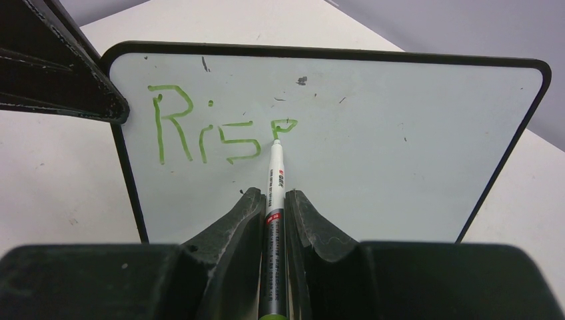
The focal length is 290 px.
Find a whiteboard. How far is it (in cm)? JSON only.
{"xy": [397, 125], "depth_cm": 20.4}
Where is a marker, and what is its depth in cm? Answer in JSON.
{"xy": [273, 296], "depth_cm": 9.3}
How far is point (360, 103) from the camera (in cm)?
19.1
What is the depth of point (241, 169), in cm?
20.5
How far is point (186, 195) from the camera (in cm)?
21.0
